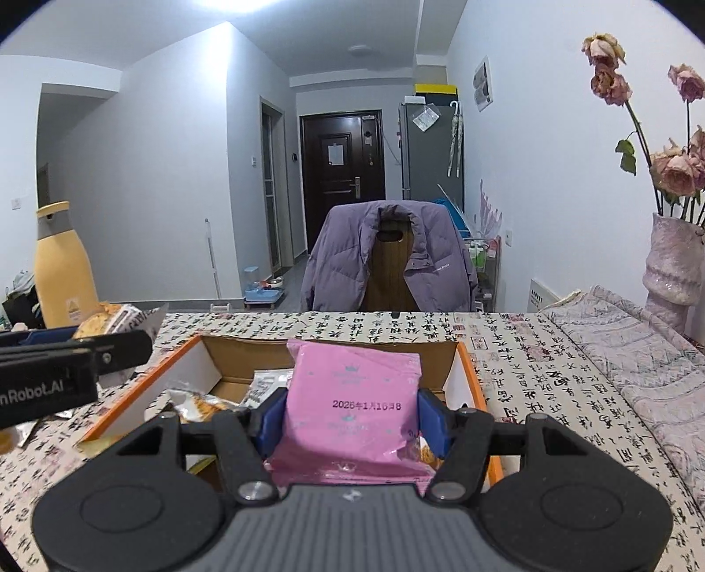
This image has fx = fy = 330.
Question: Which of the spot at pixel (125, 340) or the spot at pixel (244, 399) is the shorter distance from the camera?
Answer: Closer: the spot at pixel (125, 340)

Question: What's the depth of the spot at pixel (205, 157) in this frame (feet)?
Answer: 7.6 ft.

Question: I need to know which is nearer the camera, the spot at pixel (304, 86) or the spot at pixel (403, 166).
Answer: Closer: the spot at pixel (403, 166)

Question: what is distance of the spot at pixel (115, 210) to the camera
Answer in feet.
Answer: Looks like 8.2 ft.

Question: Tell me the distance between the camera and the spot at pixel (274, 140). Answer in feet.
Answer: I'd say 11.6 ft.

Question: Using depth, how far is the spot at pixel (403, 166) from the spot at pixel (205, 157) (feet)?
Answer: I'd say 5.8 ft.

